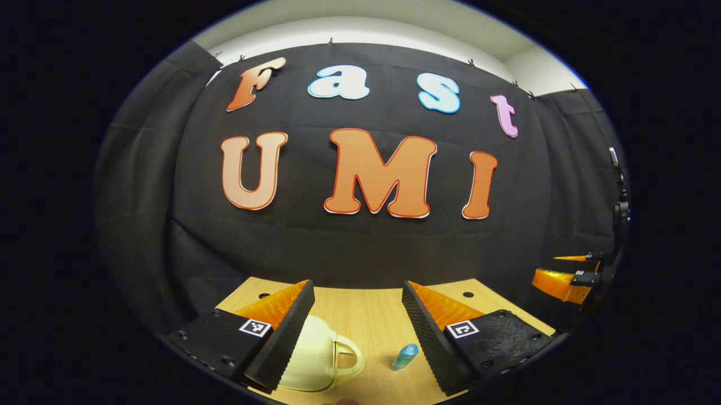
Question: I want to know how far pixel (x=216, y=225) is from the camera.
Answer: 23.7 in

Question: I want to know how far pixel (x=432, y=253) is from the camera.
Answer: 26.7 in

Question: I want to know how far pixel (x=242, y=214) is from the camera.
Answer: 23.5 in

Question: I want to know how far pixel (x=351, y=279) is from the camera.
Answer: 27.2 in

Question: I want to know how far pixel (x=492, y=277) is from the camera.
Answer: 28.2 in

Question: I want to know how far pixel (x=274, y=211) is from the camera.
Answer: 23.9 in

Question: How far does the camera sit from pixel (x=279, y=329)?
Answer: 2.6 in

